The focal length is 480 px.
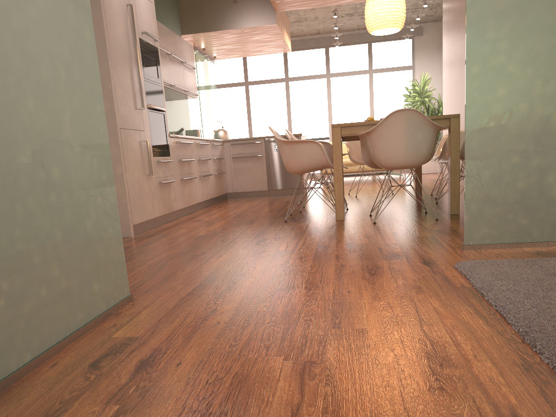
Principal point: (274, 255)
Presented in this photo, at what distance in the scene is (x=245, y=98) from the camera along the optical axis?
477 inches

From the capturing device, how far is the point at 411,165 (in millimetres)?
3756

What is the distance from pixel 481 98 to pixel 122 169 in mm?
2771

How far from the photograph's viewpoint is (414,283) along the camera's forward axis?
2.07m

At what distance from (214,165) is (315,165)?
9.30 ft

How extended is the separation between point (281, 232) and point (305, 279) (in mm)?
1493

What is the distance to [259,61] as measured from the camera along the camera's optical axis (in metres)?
11.9

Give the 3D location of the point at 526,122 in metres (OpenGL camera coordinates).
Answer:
(1.30, 0.68, -2.47)

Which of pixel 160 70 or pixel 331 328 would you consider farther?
pixel 160 70

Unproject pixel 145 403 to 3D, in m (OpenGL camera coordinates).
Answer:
(-0.32, -0.37, -1.18)

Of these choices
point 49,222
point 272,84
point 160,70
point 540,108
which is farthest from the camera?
point 272,84

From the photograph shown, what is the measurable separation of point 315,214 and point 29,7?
136 inches

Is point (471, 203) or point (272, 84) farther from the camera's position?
point (272, 84)

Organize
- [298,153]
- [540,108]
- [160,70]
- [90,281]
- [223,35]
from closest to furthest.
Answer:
[90,281] → [540,108] → [298,153] → [160,70] → [223,35]

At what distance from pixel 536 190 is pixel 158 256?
2249mm

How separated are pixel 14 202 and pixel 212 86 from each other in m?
8.81

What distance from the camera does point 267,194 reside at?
7385mm

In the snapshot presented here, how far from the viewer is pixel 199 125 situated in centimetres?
1241

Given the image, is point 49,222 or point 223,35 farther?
point 223,35

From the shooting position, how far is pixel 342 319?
1681 mm

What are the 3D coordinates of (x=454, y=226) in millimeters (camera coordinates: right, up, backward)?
(1295, 208, -3443)

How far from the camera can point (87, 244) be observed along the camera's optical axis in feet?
5.85

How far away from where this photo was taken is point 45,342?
4.98 ft
